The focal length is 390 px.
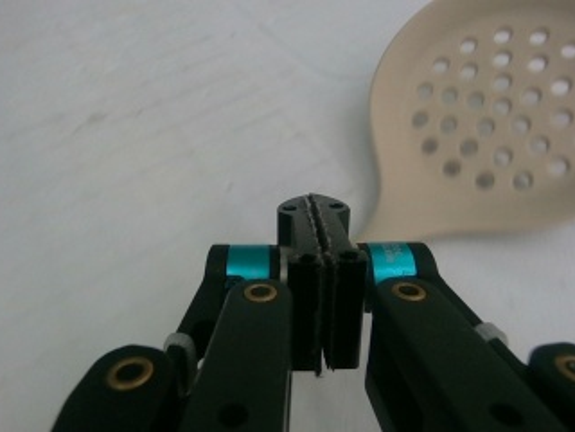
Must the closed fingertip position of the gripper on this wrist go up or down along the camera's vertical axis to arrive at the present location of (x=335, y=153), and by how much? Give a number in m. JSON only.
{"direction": "up", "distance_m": 0.034}

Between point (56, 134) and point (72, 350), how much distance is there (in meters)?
0.110

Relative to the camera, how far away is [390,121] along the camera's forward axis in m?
0.170

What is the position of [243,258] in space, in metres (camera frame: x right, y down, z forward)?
(-0.009, 0.009, 0.083)

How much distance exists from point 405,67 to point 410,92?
11 mm

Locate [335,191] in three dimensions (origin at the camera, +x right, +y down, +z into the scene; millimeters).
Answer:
(20, -10, 165)

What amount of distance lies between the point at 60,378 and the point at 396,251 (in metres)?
0.113

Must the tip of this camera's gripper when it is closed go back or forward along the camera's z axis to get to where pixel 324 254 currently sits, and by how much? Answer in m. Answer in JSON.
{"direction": "back", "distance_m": 0.033}

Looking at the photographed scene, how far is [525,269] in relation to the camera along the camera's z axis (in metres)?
0.145

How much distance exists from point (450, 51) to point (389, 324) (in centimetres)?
14.2

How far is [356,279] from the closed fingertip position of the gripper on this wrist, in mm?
38

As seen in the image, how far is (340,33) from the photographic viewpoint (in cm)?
23.1

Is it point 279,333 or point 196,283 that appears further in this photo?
point 196,283

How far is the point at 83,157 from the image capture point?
0.576ft

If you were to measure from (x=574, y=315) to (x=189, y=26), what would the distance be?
9.41 inches

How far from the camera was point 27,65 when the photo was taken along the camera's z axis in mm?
216

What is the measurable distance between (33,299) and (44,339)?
0.017 meters

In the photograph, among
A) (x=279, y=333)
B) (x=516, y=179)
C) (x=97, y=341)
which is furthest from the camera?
(x=516, y=179)

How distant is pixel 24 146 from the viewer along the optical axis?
0.589 ft

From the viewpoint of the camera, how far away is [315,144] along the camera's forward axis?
180 millimetres

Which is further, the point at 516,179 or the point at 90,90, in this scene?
the point at 90,90

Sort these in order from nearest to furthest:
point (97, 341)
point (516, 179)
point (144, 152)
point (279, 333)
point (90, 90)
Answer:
1. point (279, 333)
2. point (97, 341)
3. point (516, 179)
4. point (144, 152)
5. point (90, 90)

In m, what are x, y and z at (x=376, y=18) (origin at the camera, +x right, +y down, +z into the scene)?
(0.054, -0.120, 0.239)

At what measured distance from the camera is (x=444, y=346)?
0.186ft

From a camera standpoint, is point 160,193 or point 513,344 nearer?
point 513,344

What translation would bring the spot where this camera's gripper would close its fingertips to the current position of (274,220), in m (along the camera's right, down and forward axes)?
(-0.009, -0.005, 0.044)

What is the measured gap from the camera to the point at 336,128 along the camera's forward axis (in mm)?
186
